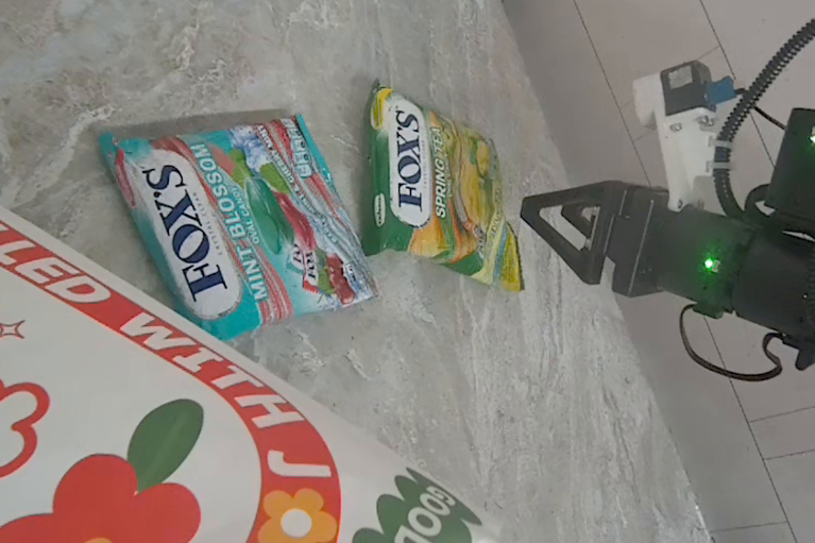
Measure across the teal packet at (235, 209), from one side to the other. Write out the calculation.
Real size ≈ 12.5 cm
Edges: (203, 132), (282, 319)
Apparent size = √((282 − 203)² + (319 − 132)²) = 203 px
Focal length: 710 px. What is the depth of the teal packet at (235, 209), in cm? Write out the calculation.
Depth = focal length × real size / apparent size = 710 × 12.5 / 203 = 43.7 cm
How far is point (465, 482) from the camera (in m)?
0.517
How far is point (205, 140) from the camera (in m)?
0.460
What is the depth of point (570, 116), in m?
0.817
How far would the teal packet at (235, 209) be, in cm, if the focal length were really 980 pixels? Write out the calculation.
Depth = focal length × real size / apparent size = 980 × 12.5 / 203 = 60.3 cm
